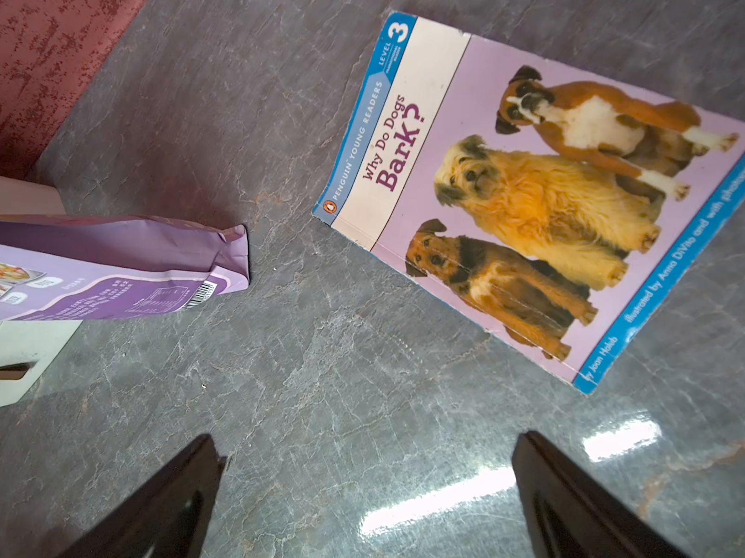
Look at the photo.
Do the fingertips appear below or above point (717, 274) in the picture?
Below.
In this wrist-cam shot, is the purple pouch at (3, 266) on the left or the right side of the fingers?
Left.
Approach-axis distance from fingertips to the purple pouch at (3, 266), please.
~8.8 centimetres.
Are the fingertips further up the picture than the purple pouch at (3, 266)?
No.
